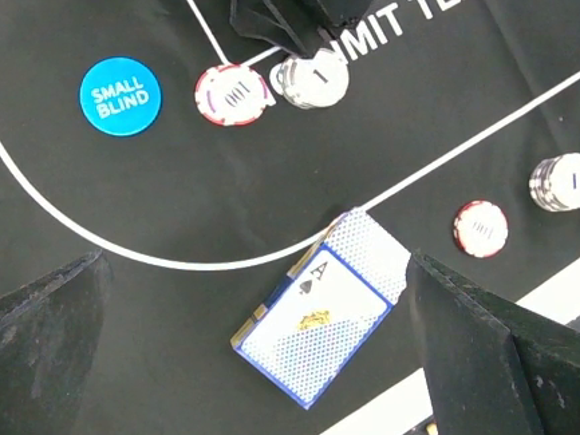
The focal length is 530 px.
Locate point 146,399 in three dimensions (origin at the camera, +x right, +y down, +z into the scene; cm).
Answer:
(-9.4, 12.0, 34.5)

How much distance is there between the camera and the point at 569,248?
40.8 cm

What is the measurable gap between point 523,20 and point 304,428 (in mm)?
340

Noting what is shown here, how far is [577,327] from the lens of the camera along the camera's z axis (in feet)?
1.35

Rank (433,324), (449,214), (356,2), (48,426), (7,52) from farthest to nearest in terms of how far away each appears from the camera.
1. (449,214)
2. (7,52)
3. (356,2)
4. (433,324)
5. (48,426)

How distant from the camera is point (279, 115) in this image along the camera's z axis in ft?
1.17

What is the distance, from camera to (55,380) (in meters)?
0.12

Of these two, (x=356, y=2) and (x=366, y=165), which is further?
(x=366, y=165)

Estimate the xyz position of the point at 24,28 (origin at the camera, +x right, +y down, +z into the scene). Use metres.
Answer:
(-0.167, -0.119, 0.321)

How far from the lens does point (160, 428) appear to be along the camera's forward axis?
34.8 cm

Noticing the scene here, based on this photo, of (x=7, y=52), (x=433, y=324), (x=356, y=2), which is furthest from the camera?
(x=7, y=52)

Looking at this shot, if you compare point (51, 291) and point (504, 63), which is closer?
point (51, 291)

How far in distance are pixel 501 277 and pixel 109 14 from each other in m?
0.33

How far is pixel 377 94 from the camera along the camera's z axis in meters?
0.37

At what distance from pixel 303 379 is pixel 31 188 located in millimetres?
212

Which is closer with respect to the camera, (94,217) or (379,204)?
(94,217)

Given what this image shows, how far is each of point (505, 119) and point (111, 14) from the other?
289 millimetres

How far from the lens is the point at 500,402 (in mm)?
94

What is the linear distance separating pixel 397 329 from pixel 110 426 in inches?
8.07

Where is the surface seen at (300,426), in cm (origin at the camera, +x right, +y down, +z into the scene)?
(0.7, 14.5, 36.8)

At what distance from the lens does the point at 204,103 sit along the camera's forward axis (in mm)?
341

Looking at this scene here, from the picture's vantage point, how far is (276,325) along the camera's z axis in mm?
339

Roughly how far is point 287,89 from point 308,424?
0.23 m
